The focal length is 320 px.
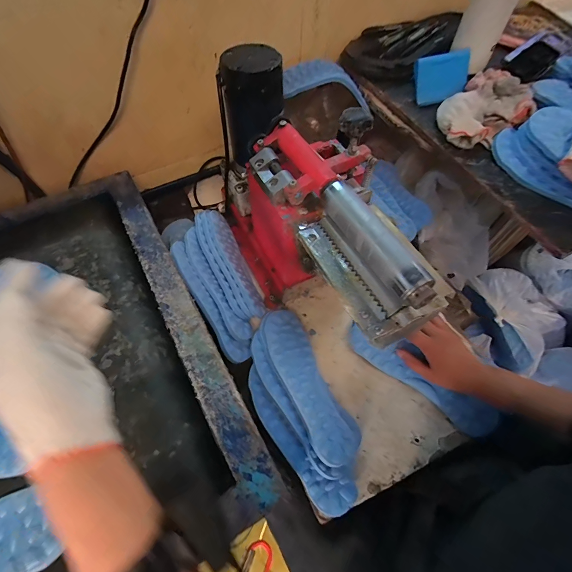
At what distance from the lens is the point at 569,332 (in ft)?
3.446

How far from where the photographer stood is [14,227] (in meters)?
0.517

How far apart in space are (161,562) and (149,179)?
25.18 inches

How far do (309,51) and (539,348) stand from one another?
0.868 metres

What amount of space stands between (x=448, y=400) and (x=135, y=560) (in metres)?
0.424

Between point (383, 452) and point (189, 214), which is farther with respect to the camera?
point (189, 214)

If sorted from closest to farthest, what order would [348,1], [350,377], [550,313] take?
1. [350,377]
2. [348,1]
3. [550,313]

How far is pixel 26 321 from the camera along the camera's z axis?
23.9 cm

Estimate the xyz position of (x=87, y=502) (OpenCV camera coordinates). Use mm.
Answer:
(-136, 148, 219)

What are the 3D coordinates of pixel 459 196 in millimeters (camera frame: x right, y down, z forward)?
(345, -177, 632)

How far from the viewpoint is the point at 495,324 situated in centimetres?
80.3

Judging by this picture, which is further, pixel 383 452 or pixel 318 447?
pixel 383 452

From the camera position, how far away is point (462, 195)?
2.065ft

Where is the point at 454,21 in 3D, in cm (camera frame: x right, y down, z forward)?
(32.7, -51.5, 62.0)

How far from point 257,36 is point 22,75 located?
368 mm

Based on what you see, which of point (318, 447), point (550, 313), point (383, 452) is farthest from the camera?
point (550, 313)

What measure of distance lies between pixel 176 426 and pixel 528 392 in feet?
1.466

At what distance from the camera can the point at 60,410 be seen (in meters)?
0.225

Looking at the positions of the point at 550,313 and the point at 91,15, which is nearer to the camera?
the point at 91,15

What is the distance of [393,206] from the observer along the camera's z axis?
2.105ft

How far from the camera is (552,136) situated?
466mm

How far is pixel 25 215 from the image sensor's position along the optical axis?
531 mm

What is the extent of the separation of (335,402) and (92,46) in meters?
0.618
